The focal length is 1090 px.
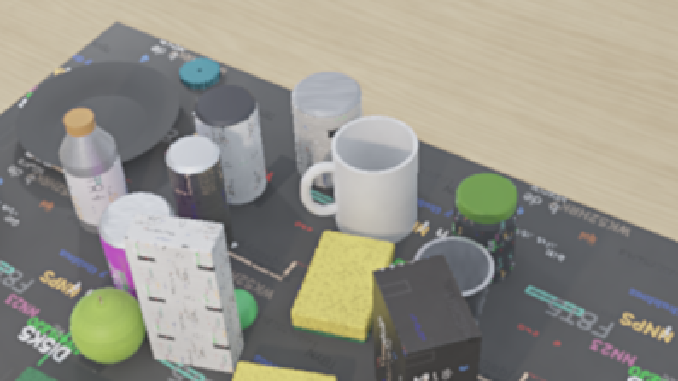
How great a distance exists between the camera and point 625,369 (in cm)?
102.7

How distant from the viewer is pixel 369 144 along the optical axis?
1.16m

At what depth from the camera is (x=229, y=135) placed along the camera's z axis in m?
1.12

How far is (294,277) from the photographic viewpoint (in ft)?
3.68

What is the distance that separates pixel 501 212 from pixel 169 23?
1775 millimetres

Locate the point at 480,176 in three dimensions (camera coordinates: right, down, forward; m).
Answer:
(0.135, -0.013, 1.066)

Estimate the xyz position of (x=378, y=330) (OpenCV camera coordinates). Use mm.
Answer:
(34, 123, 958)

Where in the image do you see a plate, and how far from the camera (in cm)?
[113, 99], 133.4 cm

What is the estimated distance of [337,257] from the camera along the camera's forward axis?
3.626 feet

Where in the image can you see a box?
(426,354)

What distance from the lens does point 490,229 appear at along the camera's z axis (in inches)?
41.06

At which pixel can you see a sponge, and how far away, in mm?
(340, 287), 1076 mm

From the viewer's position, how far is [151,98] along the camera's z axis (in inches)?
52.14

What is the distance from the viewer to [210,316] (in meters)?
0.98

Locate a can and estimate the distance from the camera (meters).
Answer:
(234, 139), 1.130 meters
